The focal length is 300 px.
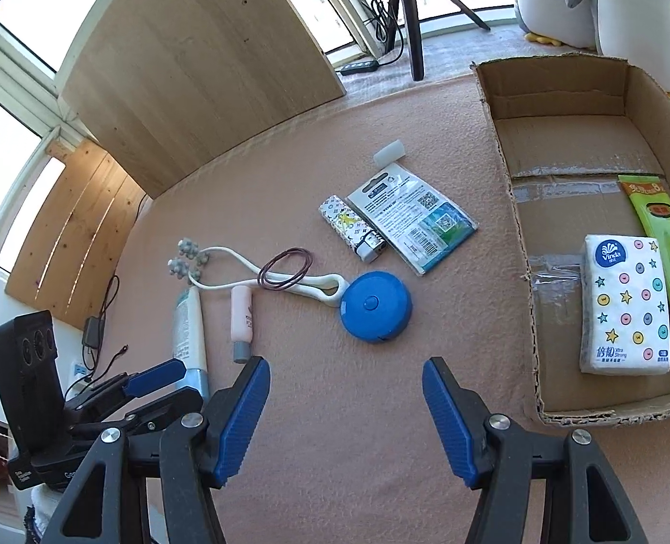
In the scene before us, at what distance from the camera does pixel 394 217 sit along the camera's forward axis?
0.225m

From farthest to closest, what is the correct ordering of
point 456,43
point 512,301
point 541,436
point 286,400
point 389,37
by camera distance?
point 389,37
point 456,43
point 286,400
point 512,301
point 541,436

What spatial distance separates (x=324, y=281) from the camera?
22.7 centimetres

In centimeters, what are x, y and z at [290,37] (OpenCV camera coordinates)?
(-6.3, -32.1, 31.2)

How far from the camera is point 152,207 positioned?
0.622 m

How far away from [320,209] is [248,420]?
213mm

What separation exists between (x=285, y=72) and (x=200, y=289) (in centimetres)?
32.3

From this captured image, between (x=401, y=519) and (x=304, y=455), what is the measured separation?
8.4 centimetres

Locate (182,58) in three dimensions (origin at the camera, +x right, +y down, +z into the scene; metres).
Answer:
(-0.247, -0.346, 0.341)

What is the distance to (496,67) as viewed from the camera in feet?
0.575

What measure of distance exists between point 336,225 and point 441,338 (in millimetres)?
128

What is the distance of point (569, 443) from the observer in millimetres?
54

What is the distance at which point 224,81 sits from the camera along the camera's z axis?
0.378m

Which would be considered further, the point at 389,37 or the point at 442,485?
the point at 389,37

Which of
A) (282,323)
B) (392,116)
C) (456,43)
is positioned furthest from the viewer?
(456,43)

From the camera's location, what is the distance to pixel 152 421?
0.135 m

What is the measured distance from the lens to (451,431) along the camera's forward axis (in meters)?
0.075

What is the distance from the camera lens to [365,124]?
316mm

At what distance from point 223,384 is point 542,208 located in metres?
0.303

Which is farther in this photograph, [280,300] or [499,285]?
[280,300]

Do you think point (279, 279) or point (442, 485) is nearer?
point (442, 485)

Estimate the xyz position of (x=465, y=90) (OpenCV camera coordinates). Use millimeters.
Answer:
(142, -204, 263)

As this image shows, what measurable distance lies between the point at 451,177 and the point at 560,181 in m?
0.092
